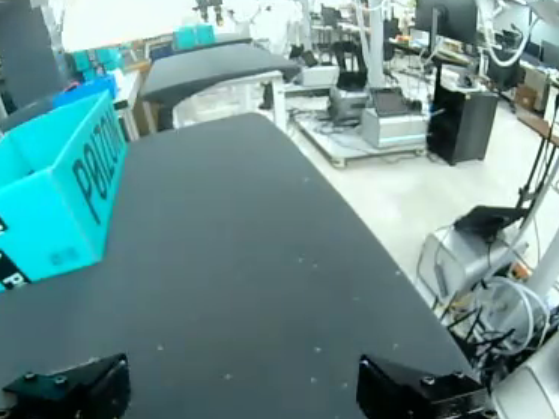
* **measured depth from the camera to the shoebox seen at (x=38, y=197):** 0.30 metres
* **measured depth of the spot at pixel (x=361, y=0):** 1.72 metres
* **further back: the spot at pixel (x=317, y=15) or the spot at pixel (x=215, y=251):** the spot at pixel (x=317, y=15)
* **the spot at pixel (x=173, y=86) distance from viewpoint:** 1.23 metres
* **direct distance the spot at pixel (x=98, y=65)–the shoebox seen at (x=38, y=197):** 1.75 metres
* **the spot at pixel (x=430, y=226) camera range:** 1.54 metres
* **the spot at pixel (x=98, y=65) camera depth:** 1.58 metres
